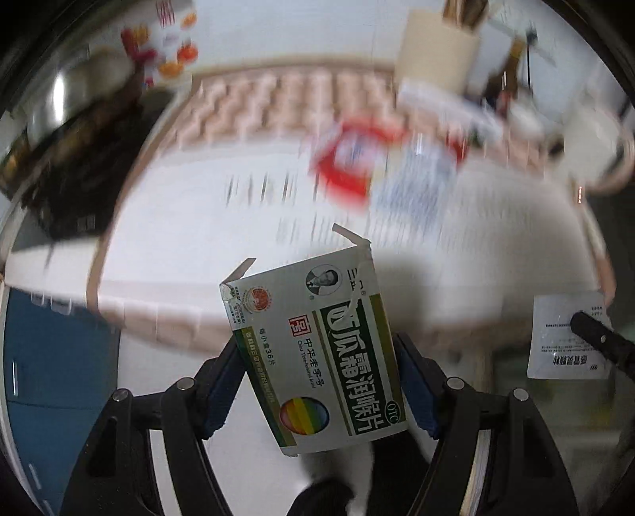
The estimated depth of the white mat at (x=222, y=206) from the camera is 0.323 metres.
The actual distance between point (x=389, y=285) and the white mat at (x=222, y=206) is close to 0.248 metres.
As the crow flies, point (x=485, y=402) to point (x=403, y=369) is 0.039 metres.
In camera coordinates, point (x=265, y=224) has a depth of 0.310 metres.
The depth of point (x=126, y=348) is 0.974 metres.
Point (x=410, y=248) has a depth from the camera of 0.296 metres.
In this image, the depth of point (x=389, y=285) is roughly 0.276 metres.
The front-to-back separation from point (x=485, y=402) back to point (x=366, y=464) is 0.709 metres.
